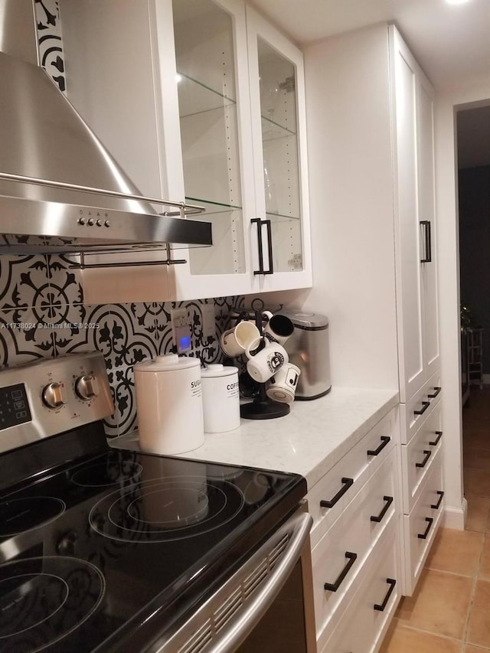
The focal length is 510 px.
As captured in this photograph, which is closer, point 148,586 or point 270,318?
point 148,586

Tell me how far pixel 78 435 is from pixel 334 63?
1483 mm

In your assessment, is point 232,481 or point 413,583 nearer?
point 232,481

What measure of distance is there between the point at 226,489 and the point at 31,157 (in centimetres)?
74

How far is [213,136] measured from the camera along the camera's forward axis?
142 cm

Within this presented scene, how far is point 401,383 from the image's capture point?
1.78m

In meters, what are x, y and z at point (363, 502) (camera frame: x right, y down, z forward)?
(0.34, 0.51, 1.48)

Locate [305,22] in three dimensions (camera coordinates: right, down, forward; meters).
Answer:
(0.19, -0.98, 1.65)

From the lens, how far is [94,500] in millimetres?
1051

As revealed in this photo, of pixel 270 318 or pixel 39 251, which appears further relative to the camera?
pixel 270 318

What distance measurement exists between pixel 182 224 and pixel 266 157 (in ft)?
2.46

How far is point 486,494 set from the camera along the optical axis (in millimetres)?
2834

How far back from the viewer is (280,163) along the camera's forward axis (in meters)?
1.75

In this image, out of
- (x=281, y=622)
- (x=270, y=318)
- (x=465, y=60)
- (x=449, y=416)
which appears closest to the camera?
(x=281, y=622)

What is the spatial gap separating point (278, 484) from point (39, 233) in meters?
0.66

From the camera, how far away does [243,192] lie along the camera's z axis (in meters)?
1.47

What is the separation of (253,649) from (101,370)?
729 millimetres

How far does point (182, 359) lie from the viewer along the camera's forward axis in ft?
4.40

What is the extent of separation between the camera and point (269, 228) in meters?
1.51

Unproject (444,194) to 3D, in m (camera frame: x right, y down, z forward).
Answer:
(0.92, -0.61, 2.37)

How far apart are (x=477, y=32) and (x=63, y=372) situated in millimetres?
1747

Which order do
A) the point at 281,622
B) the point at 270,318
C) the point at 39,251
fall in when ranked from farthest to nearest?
the point at 270,318 > the point at 39,251 > the point at 281,622

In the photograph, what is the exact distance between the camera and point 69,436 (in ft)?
4.08
